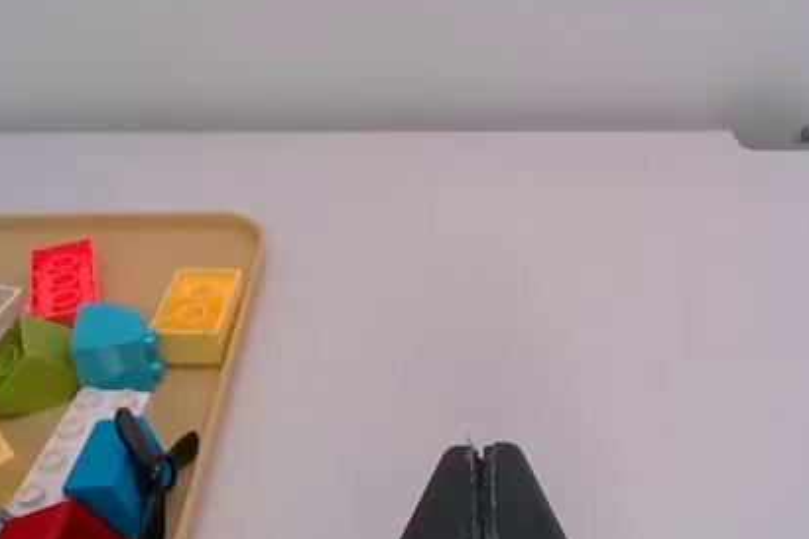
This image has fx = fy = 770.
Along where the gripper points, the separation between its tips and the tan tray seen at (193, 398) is 20.0 cm.
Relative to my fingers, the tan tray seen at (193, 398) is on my left.
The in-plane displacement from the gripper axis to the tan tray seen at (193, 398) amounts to 12.5 cm to the left and 15.4 cm down.
